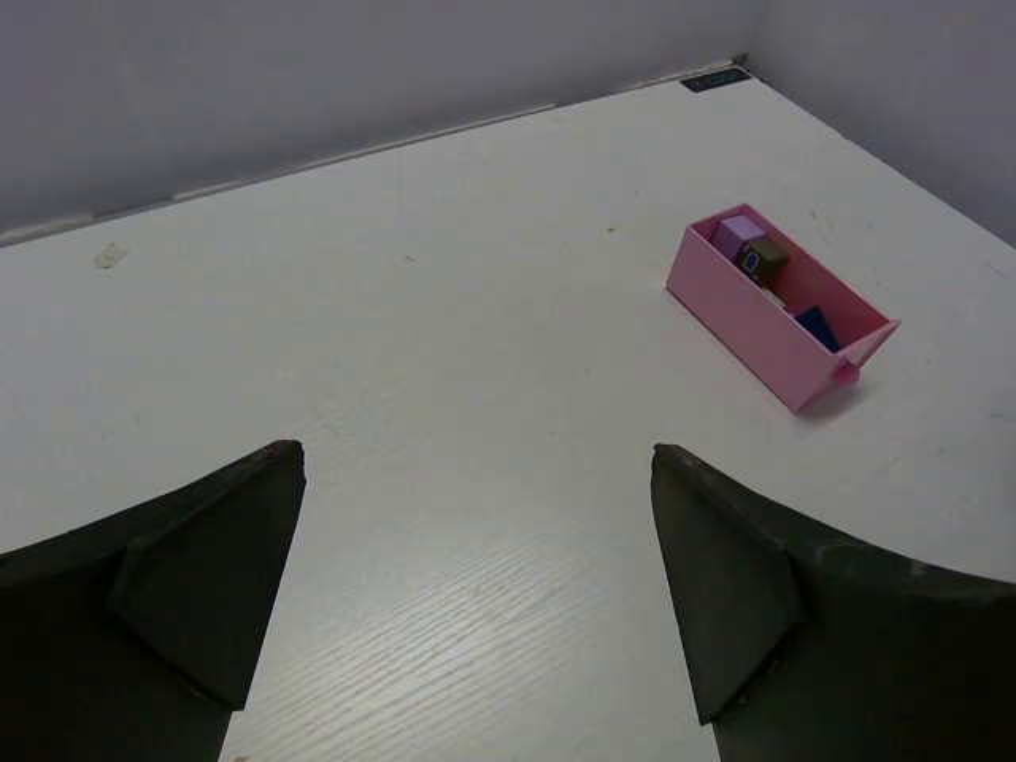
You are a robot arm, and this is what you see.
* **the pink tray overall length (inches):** 6.9
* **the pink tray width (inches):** 4.0
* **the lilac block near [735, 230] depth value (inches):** 21.2
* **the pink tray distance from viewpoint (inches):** 19.6
